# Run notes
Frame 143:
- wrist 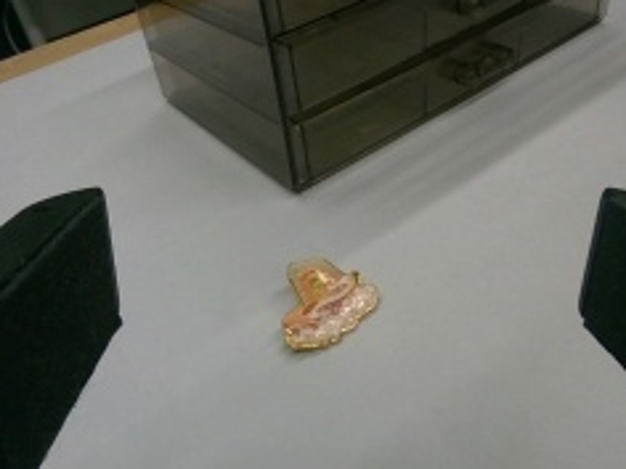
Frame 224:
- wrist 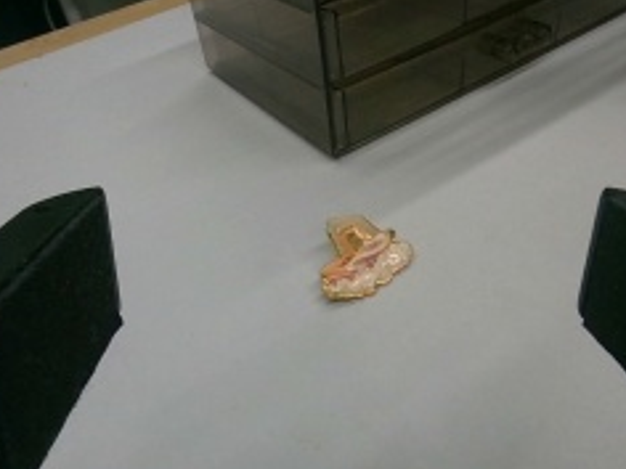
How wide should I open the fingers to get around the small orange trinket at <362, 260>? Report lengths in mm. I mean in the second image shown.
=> 28
